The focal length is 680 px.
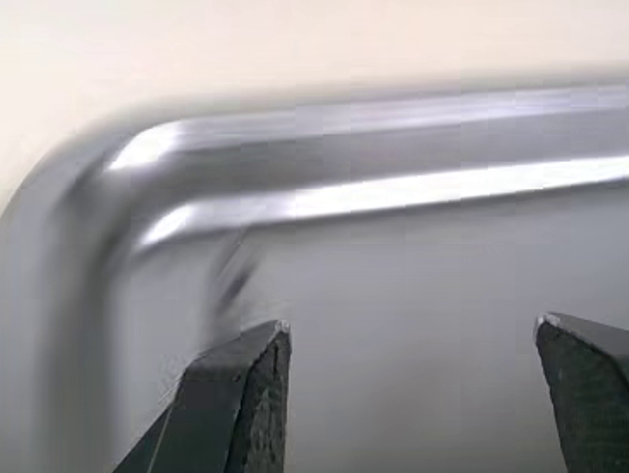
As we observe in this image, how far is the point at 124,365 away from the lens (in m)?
0.162

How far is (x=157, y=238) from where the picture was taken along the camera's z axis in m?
0.188

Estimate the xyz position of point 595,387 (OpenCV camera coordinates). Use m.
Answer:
(0.034, 0.018, 0.079)

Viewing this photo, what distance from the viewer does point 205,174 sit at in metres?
0.212

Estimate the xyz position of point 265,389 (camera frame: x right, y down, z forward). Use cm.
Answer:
(-0.6, 1.9, 8.2)

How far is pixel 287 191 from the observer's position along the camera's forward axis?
0.205 meters

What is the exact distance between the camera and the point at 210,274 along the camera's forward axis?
186 mm

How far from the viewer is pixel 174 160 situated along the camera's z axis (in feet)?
0.708

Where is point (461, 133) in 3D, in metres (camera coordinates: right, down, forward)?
(0.051, -0.035, 0.232)

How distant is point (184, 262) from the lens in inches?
7.41

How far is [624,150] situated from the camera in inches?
8.83

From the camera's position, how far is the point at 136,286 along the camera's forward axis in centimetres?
18.1
